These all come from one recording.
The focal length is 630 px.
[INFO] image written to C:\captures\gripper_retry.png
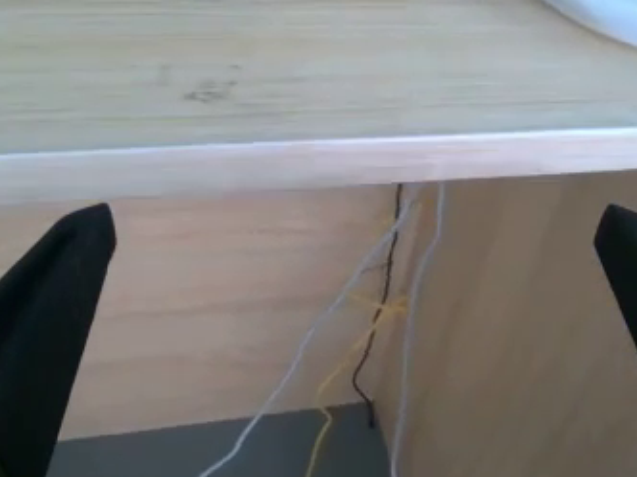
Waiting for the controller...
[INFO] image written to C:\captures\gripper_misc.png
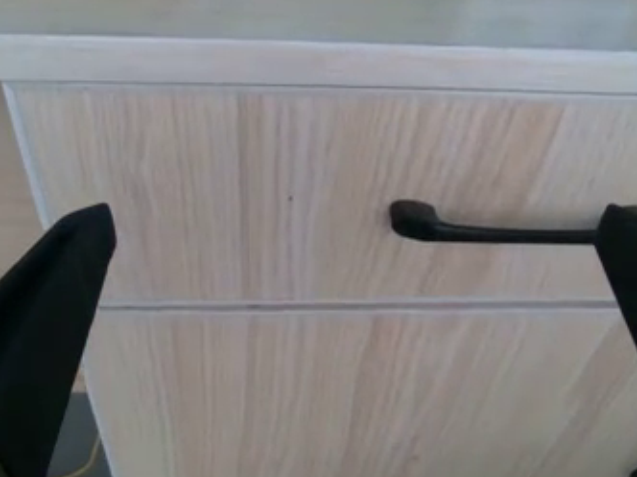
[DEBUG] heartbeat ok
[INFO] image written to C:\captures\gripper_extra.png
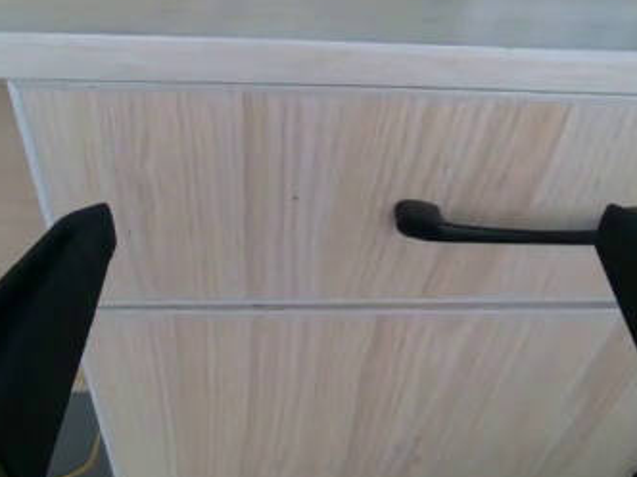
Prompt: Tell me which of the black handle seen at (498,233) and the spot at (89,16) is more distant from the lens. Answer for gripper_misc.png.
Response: black handle seen at (498,233)

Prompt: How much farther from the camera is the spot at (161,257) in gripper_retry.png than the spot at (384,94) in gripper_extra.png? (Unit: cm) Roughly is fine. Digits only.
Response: 62

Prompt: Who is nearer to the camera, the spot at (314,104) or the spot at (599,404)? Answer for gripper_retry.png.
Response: spot at (314,104)

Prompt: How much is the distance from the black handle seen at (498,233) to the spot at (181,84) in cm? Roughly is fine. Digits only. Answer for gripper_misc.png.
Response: 15

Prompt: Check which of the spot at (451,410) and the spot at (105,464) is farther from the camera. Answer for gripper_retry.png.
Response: spot at (105,464)

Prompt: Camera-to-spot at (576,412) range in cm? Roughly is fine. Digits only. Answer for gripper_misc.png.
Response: 43

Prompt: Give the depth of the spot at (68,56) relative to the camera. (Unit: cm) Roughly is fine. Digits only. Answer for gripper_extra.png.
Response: 23

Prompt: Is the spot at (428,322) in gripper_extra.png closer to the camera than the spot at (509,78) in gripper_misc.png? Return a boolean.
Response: False

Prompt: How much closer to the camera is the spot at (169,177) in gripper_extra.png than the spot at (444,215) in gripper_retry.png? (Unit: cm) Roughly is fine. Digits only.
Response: 56

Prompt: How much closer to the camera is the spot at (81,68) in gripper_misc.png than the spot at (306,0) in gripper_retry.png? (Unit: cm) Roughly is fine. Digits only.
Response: 4

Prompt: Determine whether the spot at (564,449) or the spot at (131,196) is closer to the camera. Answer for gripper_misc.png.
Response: spot at (131,196)

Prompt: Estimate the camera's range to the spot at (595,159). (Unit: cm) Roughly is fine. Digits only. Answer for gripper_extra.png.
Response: 28

